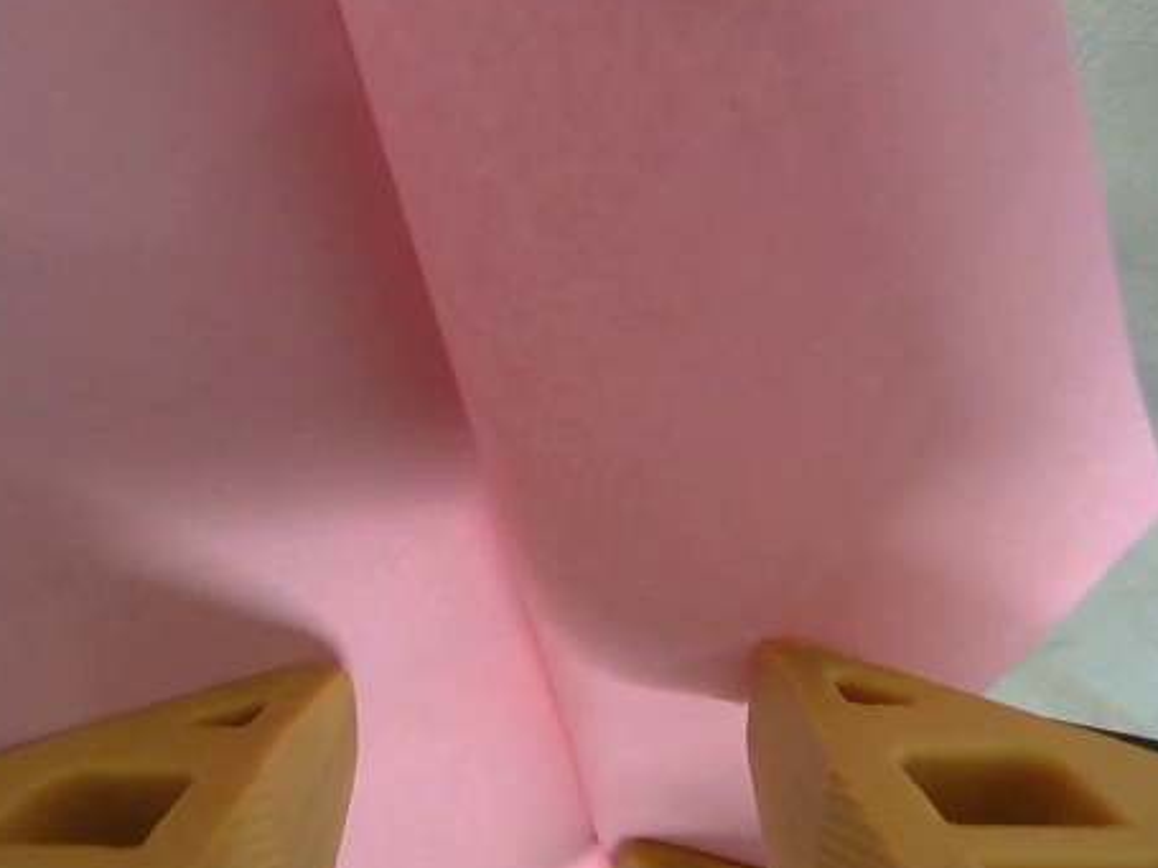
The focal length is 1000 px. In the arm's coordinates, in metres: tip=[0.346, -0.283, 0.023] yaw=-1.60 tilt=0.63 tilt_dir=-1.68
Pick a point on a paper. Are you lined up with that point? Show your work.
Paper: at (105, 426)
Going straight down, the gripper lands at: (483, 635)
Offset right in the image: about -0.029 m
Offset up in the image: about 0.036 m
Image right, in the arm's axes = (cos(yaw), sin(yaw)) = (cos(-1.60), sin(-1.60)) = (-0.029, -1.000)
Image up, in the arm's axes = (-sin(yaw), cos(yaw)) = (1.000, -0.029)
Move = offset right * image right + offset up * image up = -0.029 * (-0.029, -1.000) + 0.036 * (1.000, -0.029) = (0.037, 0.028) m
Goal = tip + move = (0.346, -0.283) + (0.037, 0.028) = (0.383, -0.255) m
Length of the move = sqrt(0.037^2 + 0.028^2) = 0.046 m
Lined up (within 0.02 m)? 0.046 >= 0.02, so no
